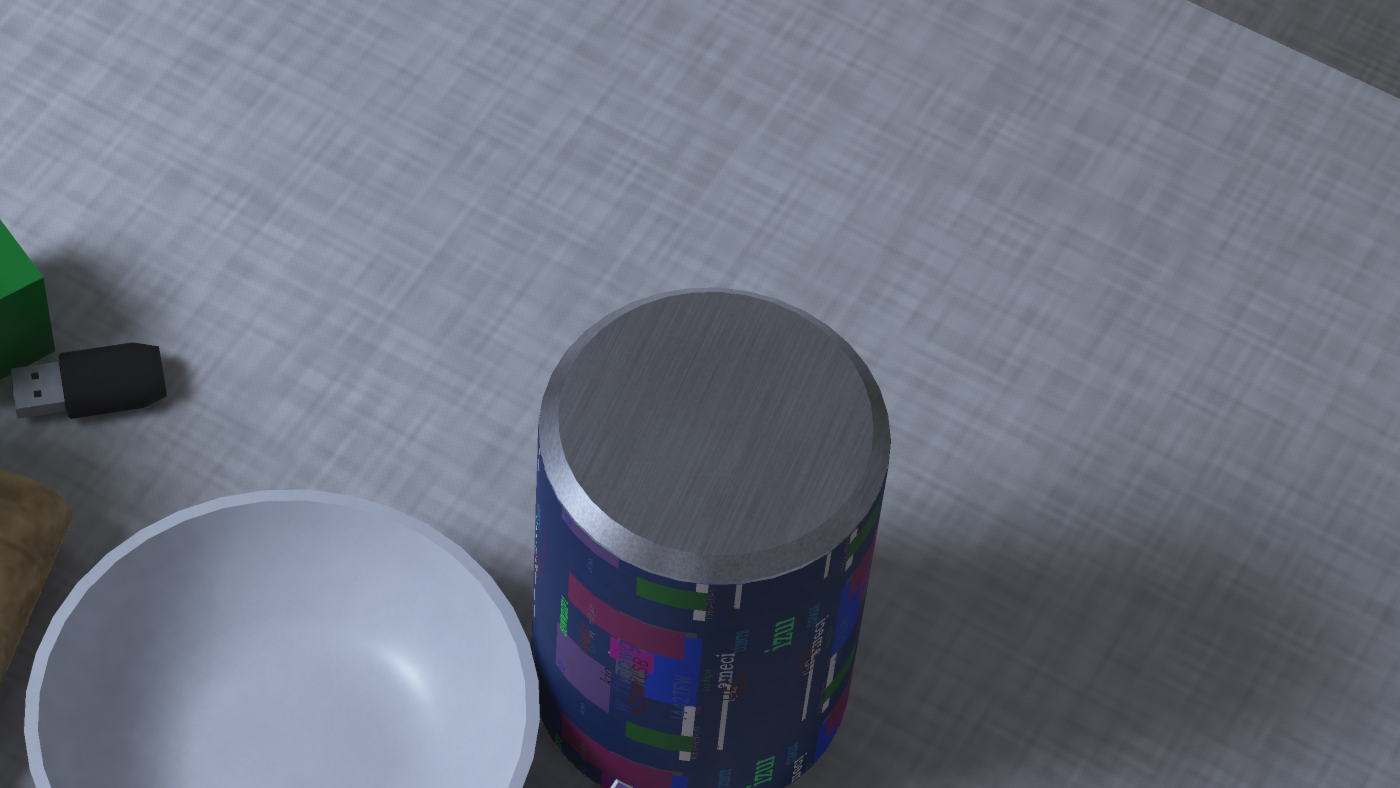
Give the depth of the plug at (91, 382) relative to the camera. Answer: It's 89.9 cm away.
What's the depth to the can at (703, 540)? Answer: Roughly 76.4 cm from the viewpoint.
Which is closest to the camera between the spot at pixel (681, 390) and the spot at pixel (536, 98)? Answer: Should be the spot at pixel (681, 390).
How far is the spot at pixel (1351, 702) from me, looking through this camera? Answer: 87.8 cm, roughly.
Distance of the spot at pixel (657, 555) from the lens? Answer: It's about 76.3 cm away.
